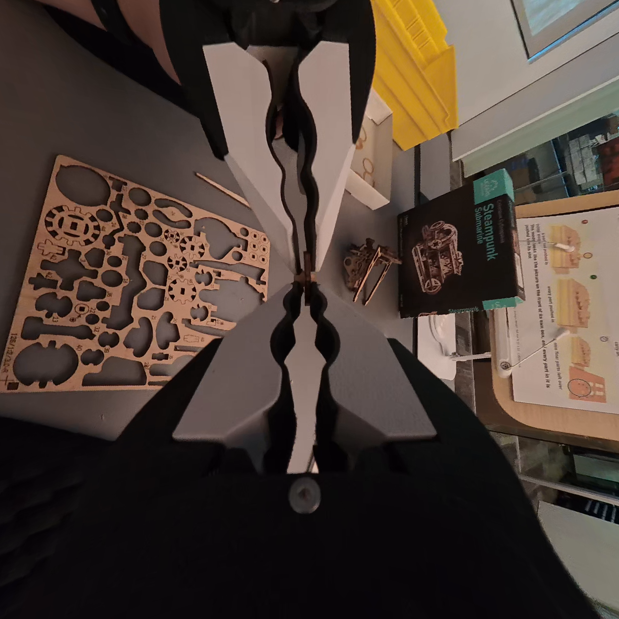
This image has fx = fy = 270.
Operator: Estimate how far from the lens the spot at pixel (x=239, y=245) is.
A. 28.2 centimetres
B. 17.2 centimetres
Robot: A
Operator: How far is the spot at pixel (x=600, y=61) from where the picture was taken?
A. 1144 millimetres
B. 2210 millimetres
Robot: B
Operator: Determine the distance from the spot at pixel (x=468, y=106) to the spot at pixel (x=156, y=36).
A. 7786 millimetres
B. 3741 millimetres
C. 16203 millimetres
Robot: B
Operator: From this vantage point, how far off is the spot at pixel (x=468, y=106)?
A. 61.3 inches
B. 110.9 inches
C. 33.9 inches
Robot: B
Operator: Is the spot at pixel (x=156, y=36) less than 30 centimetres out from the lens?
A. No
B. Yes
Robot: B
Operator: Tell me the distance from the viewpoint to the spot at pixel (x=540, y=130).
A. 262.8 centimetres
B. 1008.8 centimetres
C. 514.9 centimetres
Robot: A
